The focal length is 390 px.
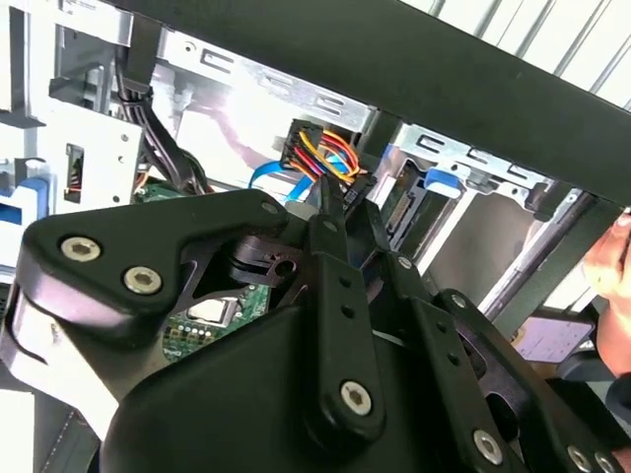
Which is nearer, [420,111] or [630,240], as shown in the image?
[420,111]

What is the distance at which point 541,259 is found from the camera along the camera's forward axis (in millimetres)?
198

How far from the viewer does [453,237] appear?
0.998 feet

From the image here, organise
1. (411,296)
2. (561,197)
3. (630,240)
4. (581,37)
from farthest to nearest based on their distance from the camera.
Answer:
(630,240)
(581,37)
(561,197)
(411,296)

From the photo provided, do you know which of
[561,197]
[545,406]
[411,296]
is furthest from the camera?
[561,197]

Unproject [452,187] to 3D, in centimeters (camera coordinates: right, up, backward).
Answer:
(6.4, 2.1, -18.2)

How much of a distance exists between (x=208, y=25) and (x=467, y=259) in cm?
22.6

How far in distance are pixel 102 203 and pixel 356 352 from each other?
149mm

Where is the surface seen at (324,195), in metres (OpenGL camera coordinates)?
(0.004, 0.014, -0.144)

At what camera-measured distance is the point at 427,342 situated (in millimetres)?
92

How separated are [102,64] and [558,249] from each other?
239mm

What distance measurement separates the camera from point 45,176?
16.8cm

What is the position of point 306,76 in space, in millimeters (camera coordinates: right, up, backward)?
(-3, 58, -143)

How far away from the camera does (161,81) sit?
245 millimetres

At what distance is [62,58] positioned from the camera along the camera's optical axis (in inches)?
5.88

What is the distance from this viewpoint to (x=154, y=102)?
252 mm

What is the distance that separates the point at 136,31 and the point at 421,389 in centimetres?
14.3

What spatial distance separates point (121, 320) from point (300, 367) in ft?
0.112

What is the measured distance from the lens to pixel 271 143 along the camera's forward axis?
33.5 centimetres

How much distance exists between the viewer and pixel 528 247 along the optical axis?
20.0 cm

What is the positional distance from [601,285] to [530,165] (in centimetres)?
34.1

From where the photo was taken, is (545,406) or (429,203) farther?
(429,203)
